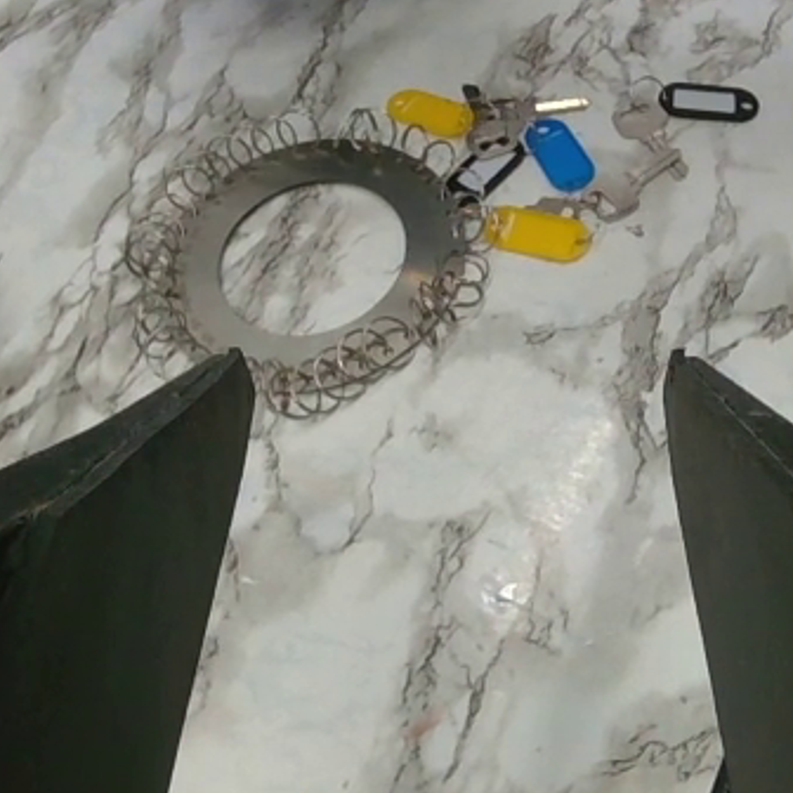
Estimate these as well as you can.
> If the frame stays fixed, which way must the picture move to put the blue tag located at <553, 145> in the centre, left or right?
left
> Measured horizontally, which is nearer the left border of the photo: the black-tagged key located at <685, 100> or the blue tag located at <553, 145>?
the blue tag
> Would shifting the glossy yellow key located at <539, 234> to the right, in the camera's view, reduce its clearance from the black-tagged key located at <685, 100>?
yes
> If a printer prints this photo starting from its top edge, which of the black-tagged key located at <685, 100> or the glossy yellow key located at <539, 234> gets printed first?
the black-tagged key
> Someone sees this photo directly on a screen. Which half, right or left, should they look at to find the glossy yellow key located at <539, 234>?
right
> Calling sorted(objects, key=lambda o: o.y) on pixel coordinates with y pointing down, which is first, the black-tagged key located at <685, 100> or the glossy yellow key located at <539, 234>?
the black-tagged key
